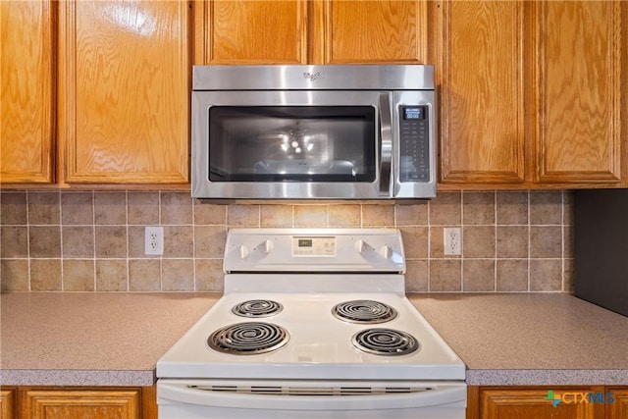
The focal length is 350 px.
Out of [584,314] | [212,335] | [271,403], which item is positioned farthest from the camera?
[584,314]

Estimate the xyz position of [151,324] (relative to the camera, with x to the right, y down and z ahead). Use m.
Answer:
(-0.55, 0.39, 1.19)

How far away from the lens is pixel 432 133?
46.1 inches

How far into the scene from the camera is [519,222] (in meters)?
1.56

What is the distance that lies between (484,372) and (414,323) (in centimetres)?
31

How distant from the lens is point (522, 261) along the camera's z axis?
156 cm

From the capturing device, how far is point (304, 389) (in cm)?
89

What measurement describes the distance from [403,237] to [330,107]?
2.27 feet

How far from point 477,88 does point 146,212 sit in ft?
4.71

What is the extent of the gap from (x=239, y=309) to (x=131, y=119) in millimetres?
784

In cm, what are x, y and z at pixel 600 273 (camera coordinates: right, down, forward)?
(113, 25, 139)

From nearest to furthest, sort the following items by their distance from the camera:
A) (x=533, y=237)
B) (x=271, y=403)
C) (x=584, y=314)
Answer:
(x=271, y=403), (x=584, y=314), (x=533, y=237)

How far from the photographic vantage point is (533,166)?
1.25 metres

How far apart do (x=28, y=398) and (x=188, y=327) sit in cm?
43

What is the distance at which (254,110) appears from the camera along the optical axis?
1195 millimetres

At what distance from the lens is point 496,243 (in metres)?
1.56

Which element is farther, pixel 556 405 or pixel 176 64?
pixel 176 64

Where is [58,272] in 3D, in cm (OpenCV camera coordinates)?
(-115, 28, 159)

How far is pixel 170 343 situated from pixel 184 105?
793 mm

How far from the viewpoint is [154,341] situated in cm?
104

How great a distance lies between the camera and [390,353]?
947 mm

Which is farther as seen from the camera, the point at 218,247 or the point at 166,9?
the point at 218,247

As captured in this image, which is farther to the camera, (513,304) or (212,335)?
(513,304)
